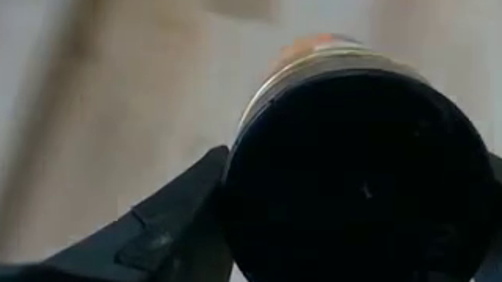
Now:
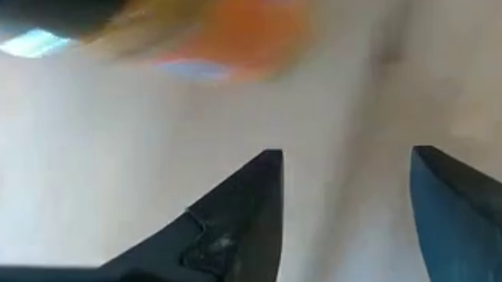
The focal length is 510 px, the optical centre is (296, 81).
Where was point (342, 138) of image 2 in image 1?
[15, 90]
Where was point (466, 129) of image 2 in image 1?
[117, 100]
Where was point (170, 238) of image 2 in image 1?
on the gripper
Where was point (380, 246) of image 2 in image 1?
[62, 177]
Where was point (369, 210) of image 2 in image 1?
[57, 155]
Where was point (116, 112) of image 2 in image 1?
out of view
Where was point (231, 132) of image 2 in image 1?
out of view
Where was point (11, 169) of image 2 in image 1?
out of view
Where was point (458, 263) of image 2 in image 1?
on the gripper
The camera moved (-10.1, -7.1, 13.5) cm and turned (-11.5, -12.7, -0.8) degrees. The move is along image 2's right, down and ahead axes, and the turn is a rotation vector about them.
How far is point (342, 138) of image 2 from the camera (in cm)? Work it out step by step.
Match in image 1: (15, 90)
Lens distortion: small
Without the rotation = (15, 90) rotated by (11.5, 12.7, 0.8) degrees = (146, -13)
Disparity in x = 146 − 342 = -196 px
Pixels from centre = 146 − 296 = -150 px
Depth = (focal length × move right − pixels from centre × move ahead) ÷ disparity = (510 × (-10.1) − (-150) × 13.5) ÷ (-196) = (-5151 − (-2025)) ÷ (-196) = -3126 ÷ (-196) = 15.9 cm
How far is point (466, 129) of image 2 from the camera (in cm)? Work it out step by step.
Match in image 1: (117, 100)
Lens distortion: small
Without the rotation = (117, 100) rotated by (11.5, 12.7, 0.8) degrees = (236, -4)
Disparity in x = 236 − 466 = -230 px
Pixels from centre = 236 − 296 = -60 px
Depth = (focal length × move right − pixels from centre × move ahead) ÷ disparity = (510 × (-10.1) − (-60) × 13.5) ÷ (-230) = (-5151 − (-810)) ÷ (-230) = -4341 ÷ (-230) = 18.9 cm
